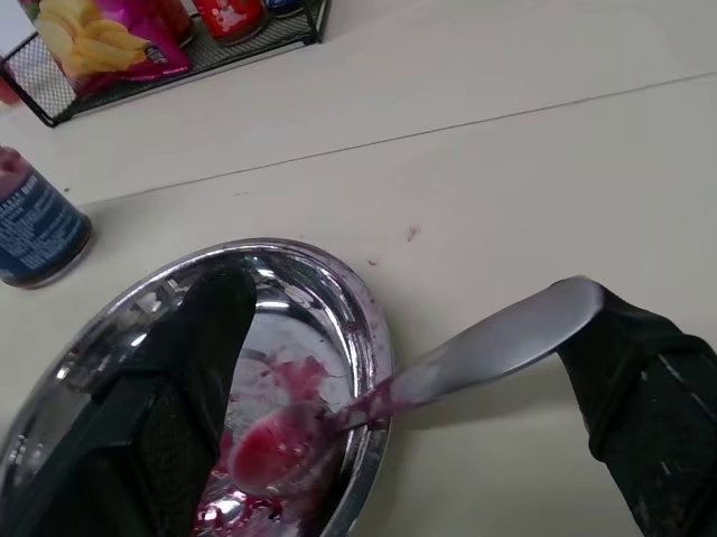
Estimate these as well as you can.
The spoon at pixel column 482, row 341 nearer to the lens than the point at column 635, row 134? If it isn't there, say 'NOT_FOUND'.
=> yes
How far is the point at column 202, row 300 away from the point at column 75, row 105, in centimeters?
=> It's about 49.0 cm.
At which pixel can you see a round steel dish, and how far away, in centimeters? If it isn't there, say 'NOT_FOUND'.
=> column 335, row 280, 16.2 cm
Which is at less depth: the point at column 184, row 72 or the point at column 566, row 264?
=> It's the point at column 566, row 264.
